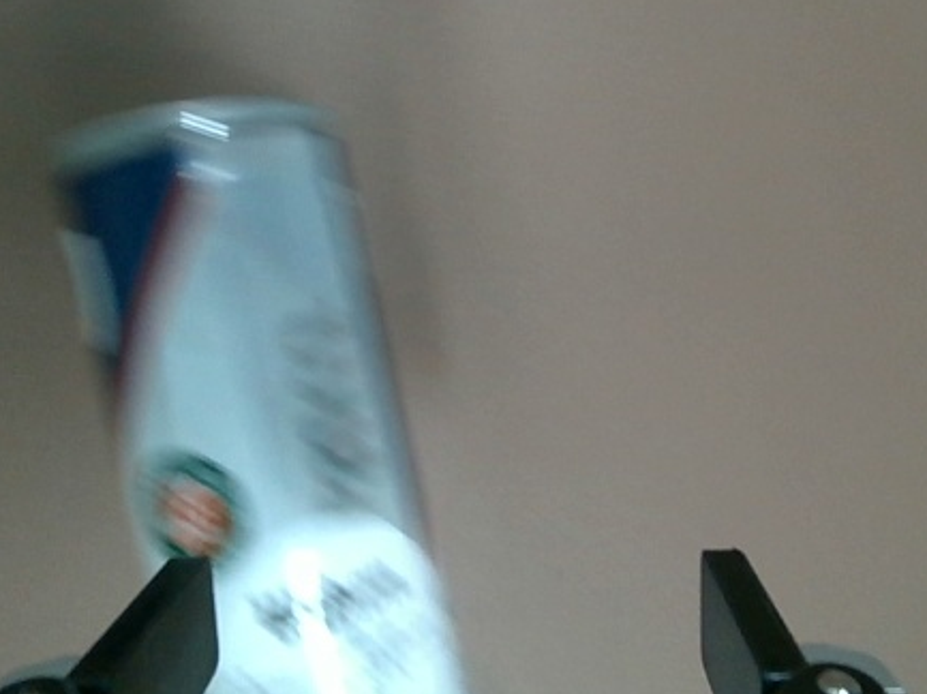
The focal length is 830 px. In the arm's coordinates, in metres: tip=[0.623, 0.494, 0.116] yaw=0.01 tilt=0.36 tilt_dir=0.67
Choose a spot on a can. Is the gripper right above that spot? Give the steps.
Can: pixel (264, 459)
Going straight down, the gripper lands at: (417, 525)
Offset right in the picture: about -0.038 m
Offset up in the picture: about 0.020 m
Picture right, in the arm's axes = (cos(yaw), sin(yaw)) = (cos(0.01), sin(0.01)) = (1.000, 0.010)
Picture up, in the arm's axes = (-sin(yaw), cos(yaw)) = (-0.010, 1.000)
Move = offset right * picture right + offset up * picture up = -0.038 * (1.000, 0.010) + 0.020 * (-0.010, 1.000) = (-0.038, 0.020) m
Target = tip + move = (0.623, 0.494) + (-0.038, 0.020) = (0.585, 0.514) m
Length of the move = sqrt((-0.038)^2 + 0.020^2) = 0.043 m
Lined up (within 0.02 m)? 0.043 >= 0.02, so no
